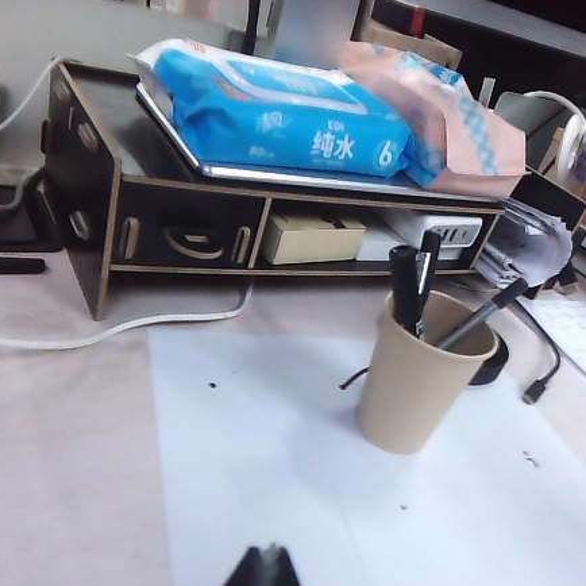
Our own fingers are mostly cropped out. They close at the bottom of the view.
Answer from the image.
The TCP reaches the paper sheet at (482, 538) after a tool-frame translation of 99 mm right, 214 mm down and 198 mm forward.
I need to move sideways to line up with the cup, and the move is 60 mm right.
